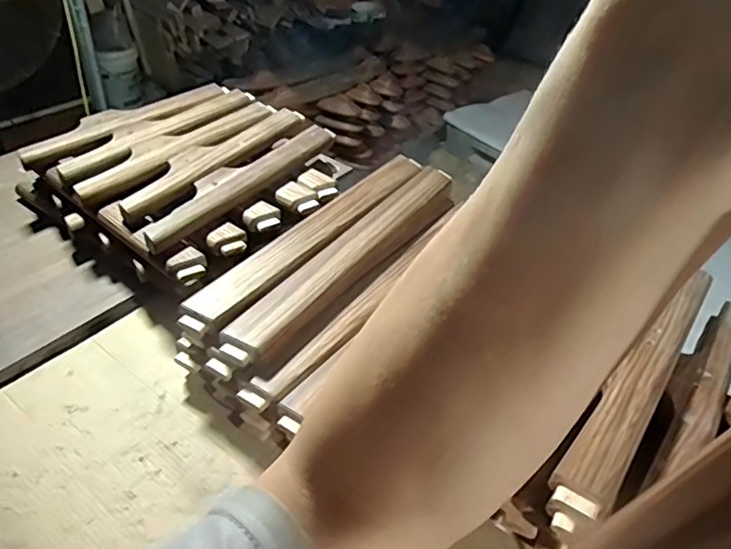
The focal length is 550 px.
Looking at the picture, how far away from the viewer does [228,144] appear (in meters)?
1.317

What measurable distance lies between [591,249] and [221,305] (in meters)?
0.864

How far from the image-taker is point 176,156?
1.251 metres

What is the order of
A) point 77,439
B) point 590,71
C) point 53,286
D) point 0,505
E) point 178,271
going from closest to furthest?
point 590,71 → point 0,505 → point 77,439 → point 178,271 → point 53,286

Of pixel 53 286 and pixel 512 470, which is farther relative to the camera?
pixel 53 286

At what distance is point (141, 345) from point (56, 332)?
169 mm

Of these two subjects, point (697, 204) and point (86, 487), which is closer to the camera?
point (697, 204)

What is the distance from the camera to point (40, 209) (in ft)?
4.419

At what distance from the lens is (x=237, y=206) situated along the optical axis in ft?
3.785

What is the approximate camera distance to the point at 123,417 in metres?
0.941

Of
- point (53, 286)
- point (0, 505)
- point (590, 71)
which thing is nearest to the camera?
point (590, 71)

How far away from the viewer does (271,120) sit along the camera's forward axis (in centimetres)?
143.3

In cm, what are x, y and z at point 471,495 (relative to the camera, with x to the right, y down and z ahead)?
(3.8, 7.9, 19.7)

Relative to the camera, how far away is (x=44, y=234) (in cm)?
127.7

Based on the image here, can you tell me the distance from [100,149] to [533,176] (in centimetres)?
131.6

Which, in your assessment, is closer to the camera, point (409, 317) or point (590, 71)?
point (590, 71)

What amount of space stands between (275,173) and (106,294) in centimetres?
43.9

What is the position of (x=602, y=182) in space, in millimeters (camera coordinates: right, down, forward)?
(58, -23, 136)

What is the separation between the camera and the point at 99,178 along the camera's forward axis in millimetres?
1173

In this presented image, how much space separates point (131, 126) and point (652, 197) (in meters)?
1.409

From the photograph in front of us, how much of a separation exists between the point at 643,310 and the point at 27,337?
3.764 ft

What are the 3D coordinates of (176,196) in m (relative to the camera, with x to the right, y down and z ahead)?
(-0.399, -0.164, 1.162)

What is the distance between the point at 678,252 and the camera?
140mm
